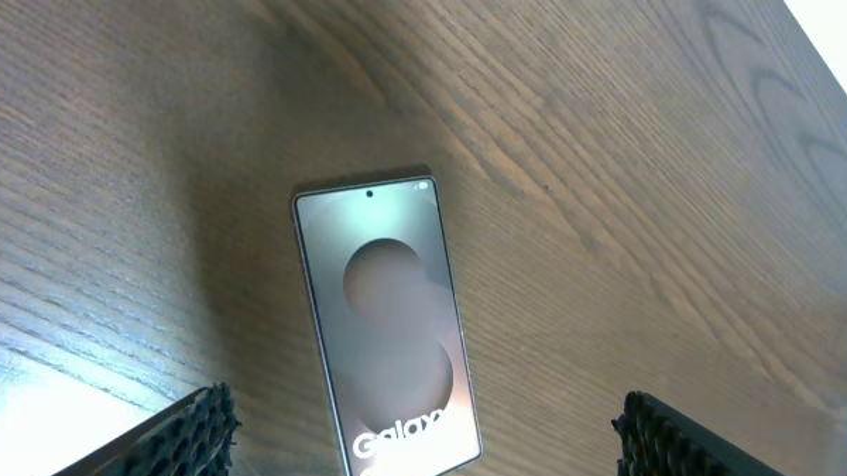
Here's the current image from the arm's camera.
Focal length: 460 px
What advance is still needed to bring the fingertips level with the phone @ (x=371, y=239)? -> Looks like 0.139 m.
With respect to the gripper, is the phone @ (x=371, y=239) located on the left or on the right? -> Pretty sure it's left.
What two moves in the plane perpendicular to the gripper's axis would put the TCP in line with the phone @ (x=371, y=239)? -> Move 0.032 m left and 0.022 m down.
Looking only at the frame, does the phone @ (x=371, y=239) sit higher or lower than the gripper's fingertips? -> The phone @ (x=371, y=239) is higher in the frame.
